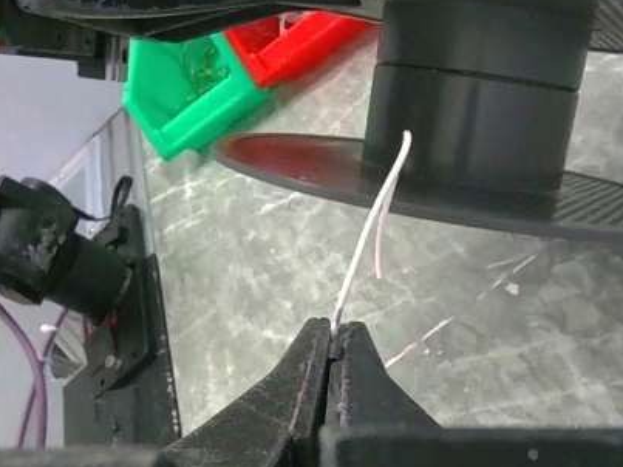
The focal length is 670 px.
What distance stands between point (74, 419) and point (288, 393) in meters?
0.535

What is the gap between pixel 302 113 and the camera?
579 millimetres

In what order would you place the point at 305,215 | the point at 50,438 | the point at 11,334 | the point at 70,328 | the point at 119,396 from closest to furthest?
the point at 305,215
the point at 119,396
the point at 50,438
the point at 70,328
the point at 11,334

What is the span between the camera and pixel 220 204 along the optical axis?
1.951 feet

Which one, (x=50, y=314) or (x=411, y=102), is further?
(x=50, y=314)

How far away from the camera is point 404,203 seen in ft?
0.623

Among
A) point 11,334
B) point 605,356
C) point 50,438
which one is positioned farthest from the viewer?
point 11,334

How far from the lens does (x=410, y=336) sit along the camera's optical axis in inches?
15.50

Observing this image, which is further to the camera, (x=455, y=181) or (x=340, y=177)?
(x=455, y=181)

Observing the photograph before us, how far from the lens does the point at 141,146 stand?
756 mm

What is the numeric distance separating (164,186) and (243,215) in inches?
5.82

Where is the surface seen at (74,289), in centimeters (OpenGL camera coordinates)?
(-19.7, -4.8, -57.9)

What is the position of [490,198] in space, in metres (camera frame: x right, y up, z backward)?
(0.059, 0.011, -0.215)

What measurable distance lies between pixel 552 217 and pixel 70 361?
534mm

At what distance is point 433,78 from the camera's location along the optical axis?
0.793 ft

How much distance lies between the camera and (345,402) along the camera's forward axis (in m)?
0.091

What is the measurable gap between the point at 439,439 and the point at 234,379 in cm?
45.8

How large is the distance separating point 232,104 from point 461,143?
0.394 m

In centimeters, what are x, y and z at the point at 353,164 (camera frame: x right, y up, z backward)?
(1.6, 2.5, -25.0)

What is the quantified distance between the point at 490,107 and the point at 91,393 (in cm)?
46.0

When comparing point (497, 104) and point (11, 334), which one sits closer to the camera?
point (497, 104)

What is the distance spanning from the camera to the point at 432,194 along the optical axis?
8.33 inches

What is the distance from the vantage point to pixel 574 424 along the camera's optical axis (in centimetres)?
30.5
